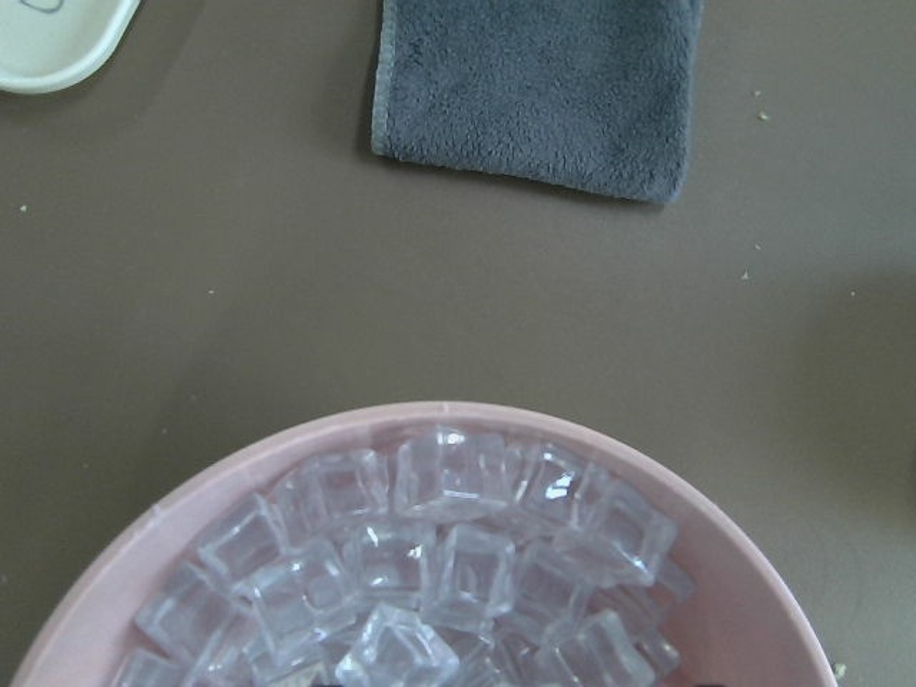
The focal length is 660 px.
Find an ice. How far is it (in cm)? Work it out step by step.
Pixel: (473, 593)
Opposite edges: (437, 569), (513, 595)
Span in the image = √((513 − 437)² + (595 − 569)²) = 80 px
Actual span ≈ 2.3 cm
Distance from the camera = focal length × actual span / span in the image = 660 × 2.3 / 80 = 19.0 cm
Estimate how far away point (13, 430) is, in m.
0.24
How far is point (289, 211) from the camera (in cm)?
25.4
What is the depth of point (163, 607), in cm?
17.3
